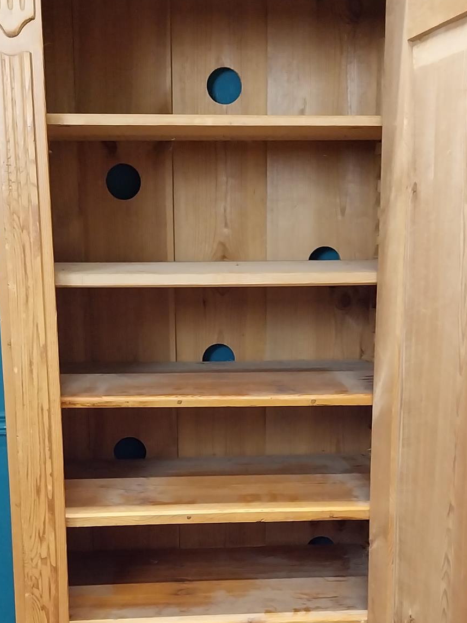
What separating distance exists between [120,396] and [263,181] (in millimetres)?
676

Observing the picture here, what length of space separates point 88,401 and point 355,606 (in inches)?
26.9

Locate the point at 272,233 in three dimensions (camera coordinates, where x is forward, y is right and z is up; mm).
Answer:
(2214, 89, 173)

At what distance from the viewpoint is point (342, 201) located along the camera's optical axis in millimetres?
2214

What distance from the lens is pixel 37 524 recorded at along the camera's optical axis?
173cm

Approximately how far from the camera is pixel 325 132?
1.92m

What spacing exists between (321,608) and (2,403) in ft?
2.97

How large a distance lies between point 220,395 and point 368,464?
1.68 ft

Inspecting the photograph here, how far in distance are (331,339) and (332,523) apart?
471 millimetres

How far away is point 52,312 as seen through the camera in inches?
67.4

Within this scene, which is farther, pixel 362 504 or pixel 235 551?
pixel 235 551

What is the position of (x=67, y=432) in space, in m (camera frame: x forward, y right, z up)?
(2.21, -0.39, -0.28)

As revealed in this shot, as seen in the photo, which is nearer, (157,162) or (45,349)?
(45,349)

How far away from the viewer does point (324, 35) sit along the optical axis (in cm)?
219

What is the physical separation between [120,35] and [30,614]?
1.23 metres

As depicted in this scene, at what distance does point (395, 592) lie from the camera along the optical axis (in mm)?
1732

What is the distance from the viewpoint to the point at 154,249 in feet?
7.20

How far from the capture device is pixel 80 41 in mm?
2142

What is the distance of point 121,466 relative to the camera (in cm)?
214

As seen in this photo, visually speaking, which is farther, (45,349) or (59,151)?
(59,151)

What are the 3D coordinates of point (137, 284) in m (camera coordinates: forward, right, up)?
(1.74, -0.17, 0.05)
